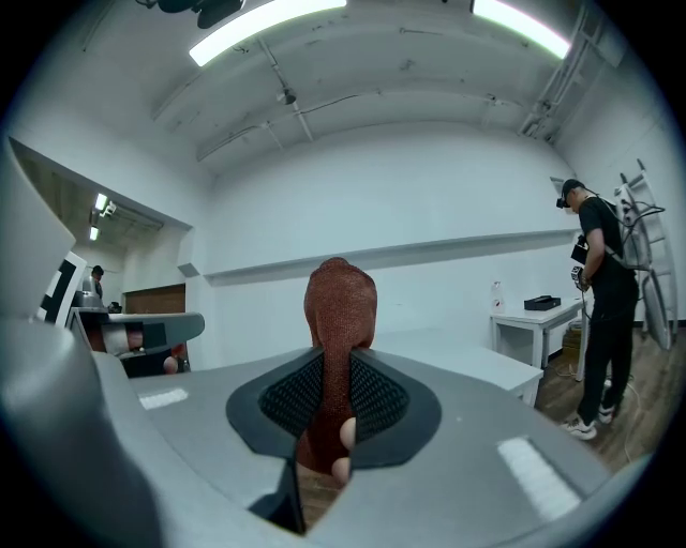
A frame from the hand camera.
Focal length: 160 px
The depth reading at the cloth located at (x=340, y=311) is 0.11 m.
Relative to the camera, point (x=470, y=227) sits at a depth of 1.15 m.
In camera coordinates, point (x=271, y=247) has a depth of 1.47 m.
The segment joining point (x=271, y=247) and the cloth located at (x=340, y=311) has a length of 1.54 m.
